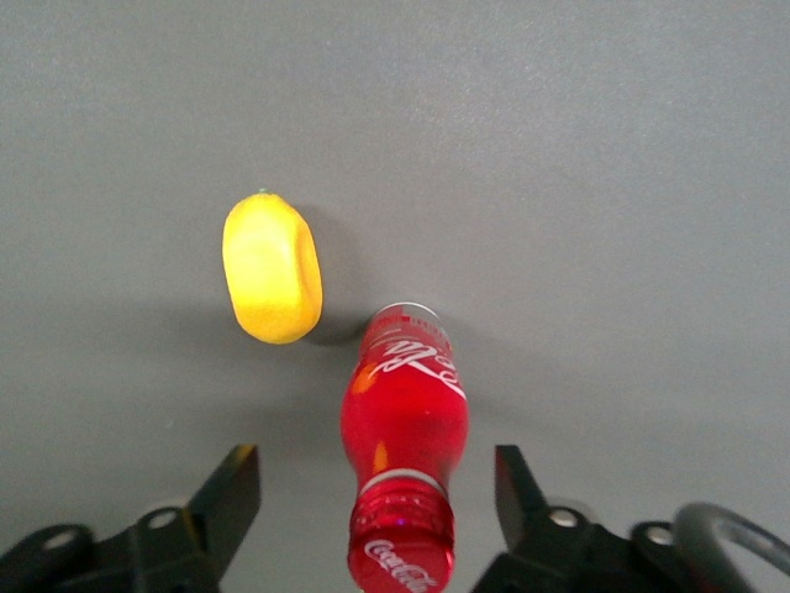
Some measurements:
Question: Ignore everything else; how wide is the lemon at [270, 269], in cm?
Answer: 4.7 cm

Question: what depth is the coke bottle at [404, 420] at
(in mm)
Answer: 141 mm

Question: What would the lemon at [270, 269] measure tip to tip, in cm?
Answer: 7.9 cm

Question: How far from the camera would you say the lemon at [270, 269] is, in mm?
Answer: 232 mm

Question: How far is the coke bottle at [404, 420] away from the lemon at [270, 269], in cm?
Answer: 12.3 cm

